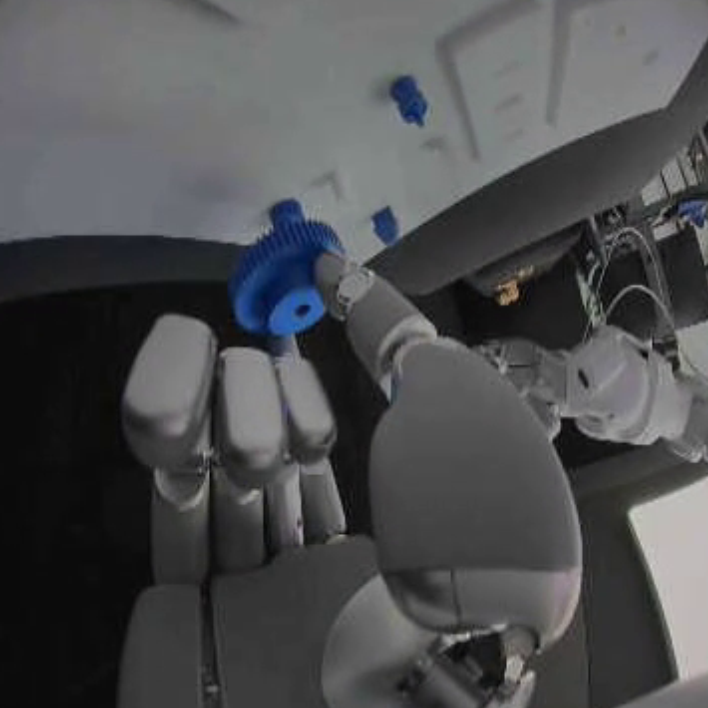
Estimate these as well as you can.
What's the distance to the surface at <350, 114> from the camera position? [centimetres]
11.8cm

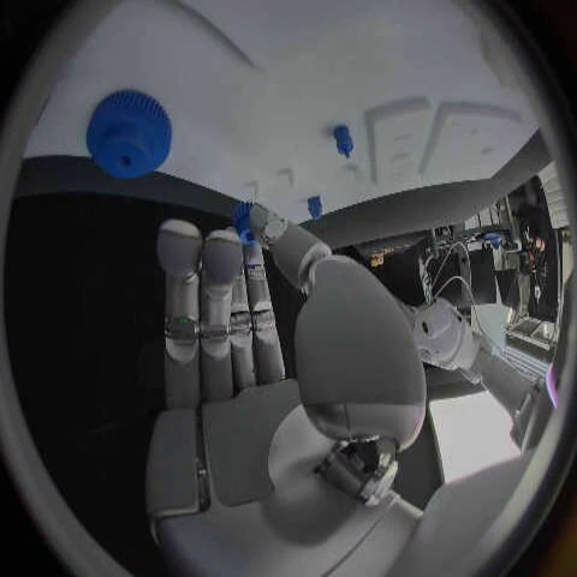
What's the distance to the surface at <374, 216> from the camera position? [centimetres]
32.9cm

